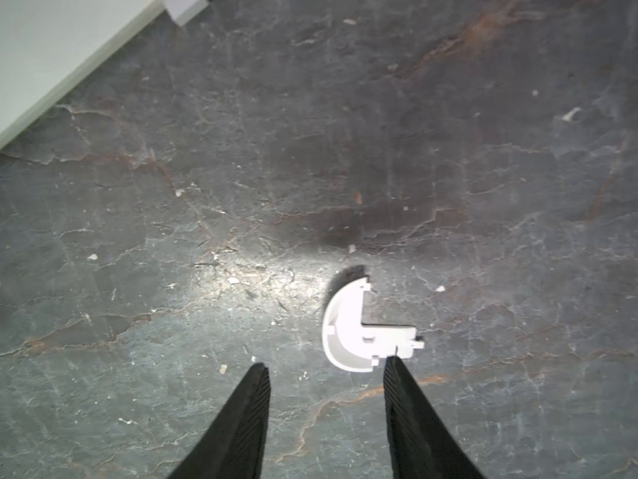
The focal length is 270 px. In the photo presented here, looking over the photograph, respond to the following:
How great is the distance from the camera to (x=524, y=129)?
120 millimetres

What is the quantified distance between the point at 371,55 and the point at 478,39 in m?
0.045

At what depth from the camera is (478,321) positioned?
0.494ft

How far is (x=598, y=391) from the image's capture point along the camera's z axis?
0.545 feet

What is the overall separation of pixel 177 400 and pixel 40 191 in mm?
128

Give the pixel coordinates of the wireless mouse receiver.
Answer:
(184, 10)

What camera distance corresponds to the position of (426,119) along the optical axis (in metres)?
0.119

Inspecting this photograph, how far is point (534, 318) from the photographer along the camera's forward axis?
5.90 inches

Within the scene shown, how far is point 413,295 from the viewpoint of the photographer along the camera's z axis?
5.73 inches

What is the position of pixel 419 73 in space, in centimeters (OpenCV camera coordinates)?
(4.3, -6.7, 11.3)

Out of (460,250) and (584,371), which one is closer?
(460,250)

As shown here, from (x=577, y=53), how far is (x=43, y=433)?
34.8 centimetres

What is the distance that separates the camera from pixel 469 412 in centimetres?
17.1

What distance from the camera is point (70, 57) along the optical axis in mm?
107

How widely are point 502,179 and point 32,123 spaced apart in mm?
217

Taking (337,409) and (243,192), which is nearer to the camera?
(243,192)

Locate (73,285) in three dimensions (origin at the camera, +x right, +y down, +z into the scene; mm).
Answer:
(-129, 23, 143)

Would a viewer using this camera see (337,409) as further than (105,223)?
Yes
